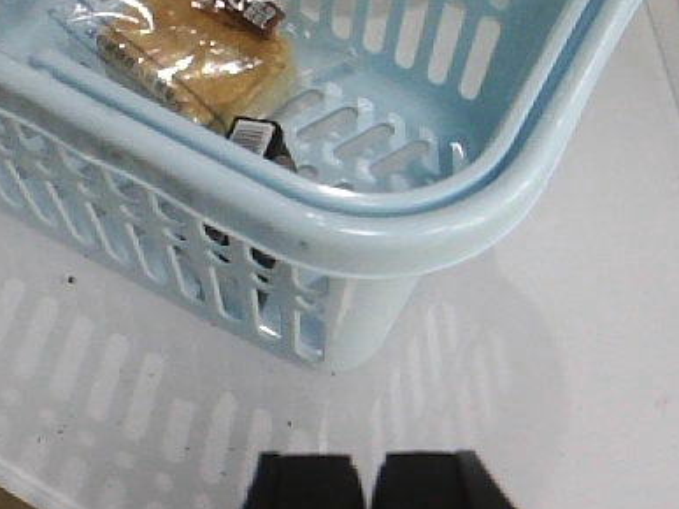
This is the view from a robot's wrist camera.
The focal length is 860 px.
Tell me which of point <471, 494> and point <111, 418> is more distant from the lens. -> point <111, 418>
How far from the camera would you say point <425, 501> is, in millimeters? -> 101
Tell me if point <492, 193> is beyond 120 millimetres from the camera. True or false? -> True
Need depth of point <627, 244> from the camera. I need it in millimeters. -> 454
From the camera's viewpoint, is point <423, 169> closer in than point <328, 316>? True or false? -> False
